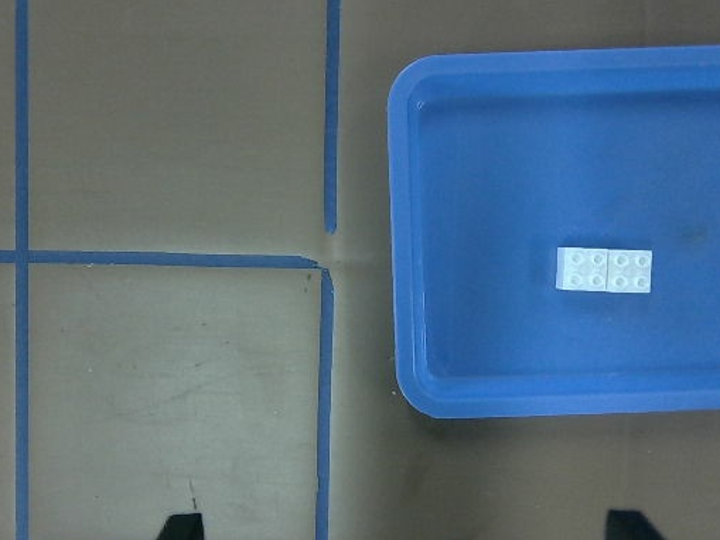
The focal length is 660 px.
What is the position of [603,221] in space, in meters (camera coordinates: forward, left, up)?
(0.512, -0.189, 0.038)

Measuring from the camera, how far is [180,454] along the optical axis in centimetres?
52.1

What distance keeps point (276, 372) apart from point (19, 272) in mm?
218

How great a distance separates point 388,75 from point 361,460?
303 mm

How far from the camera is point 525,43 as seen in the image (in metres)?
0.51

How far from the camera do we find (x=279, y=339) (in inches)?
20.38

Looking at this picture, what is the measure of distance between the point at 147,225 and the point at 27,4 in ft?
0.63

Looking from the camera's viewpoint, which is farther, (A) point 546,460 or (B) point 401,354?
(A) point 546,460

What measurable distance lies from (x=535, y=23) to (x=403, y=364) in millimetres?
279

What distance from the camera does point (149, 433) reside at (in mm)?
521

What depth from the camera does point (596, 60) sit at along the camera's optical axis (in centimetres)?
47.3

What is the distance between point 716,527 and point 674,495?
0.144 ft

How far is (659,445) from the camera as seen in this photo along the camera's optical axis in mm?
518

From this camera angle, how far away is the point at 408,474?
0.52m

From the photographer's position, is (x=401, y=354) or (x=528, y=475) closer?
(x=401, y=354)

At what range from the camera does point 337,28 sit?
1.669 ft

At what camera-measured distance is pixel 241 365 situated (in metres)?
0.52

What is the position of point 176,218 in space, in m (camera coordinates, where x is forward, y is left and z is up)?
(0.515, 0.144, 0.040)

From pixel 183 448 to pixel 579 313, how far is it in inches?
13.06

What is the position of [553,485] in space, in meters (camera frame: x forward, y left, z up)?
(0.520, -0.154, -0.172)
